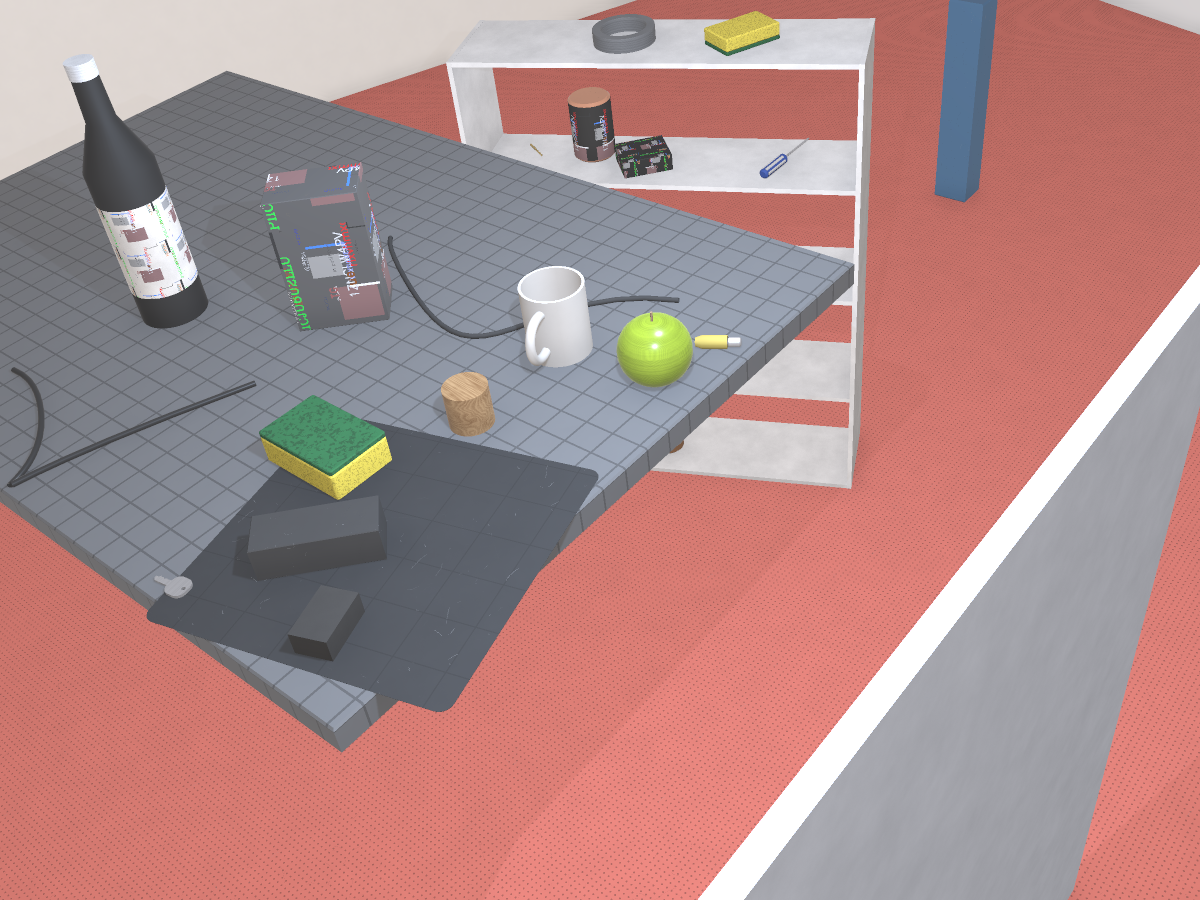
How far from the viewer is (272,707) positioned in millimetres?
2176

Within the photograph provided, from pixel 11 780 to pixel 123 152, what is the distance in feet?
4.263

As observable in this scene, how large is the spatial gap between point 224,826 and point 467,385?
3.761 feet

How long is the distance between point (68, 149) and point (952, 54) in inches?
81.31

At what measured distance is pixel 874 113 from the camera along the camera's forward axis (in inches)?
143.08

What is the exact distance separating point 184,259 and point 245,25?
9.061 feet

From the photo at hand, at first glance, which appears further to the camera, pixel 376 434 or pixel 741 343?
pixel 741 343

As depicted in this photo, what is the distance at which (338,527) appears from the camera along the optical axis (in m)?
1.073

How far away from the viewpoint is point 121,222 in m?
1.326

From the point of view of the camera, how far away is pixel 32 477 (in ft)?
4.028

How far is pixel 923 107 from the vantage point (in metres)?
3.630

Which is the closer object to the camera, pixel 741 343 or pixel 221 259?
pixel 741 343

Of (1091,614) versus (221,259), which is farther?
(221,259)

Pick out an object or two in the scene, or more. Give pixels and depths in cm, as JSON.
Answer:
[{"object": "key", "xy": [175, 586], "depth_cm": 108.7}, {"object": "box", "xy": [317, 538], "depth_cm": 106.5}]

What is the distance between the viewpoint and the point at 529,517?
111.0 centimetres

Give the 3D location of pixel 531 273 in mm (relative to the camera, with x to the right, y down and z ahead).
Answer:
(-70, -180, 1272)

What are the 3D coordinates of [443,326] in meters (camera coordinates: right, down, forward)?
(-0.169, -0.134, 1.349)

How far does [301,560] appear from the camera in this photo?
1.076 meters
